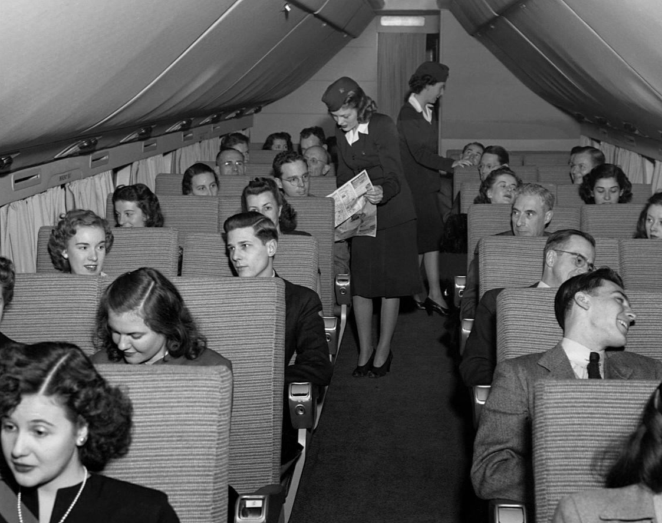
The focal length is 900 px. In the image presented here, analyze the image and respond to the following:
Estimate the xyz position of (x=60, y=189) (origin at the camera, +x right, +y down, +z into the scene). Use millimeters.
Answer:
(-1808, -482, 6053)

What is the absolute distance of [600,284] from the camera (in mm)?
2800

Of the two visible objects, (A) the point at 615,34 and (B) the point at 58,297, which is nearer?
(B) the point at 58,297

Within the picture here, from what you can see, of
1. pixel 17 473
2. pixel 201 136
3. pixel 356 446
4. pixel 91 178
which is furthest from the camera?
pixel 201 136

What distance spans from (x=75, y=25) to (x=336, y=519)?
7.60ft

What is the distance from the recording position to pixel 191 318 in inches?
119

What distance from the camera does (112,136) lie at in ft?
21.3

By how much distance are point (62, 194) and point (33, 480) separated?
4419 mm

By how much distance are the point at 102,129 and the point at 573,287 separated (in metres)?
3.72

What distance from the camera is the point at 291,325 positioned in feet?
12.6

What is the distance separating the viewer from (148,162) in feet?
26.6

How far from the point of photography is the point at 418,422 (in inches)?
198

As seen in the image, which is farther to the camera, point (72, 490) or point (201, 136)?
point (201, 136)

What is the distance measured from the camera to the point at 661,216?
15.9 ft

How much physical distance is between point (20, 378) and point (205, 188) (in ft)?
14.1

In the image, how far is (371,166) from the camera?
563cm

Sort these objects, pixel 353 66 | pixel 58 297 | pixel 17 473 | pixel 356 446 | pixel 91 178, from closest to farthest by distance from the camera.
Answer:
pixel 17 473
pixel 58 297
pixel 356 446
pixel 91 178
pixel 353 66

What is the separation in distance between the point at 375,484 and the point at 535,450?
2.15m

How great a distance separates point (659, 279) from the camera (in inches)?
168

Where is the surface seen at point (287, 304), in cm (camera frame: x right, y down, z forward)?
(-19, 19, 387)

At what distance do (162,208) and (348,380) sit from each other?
163 cm

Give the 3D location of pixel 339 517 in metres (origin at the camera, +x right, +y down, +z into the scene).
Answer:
(0.04, 1.13, 3.94)
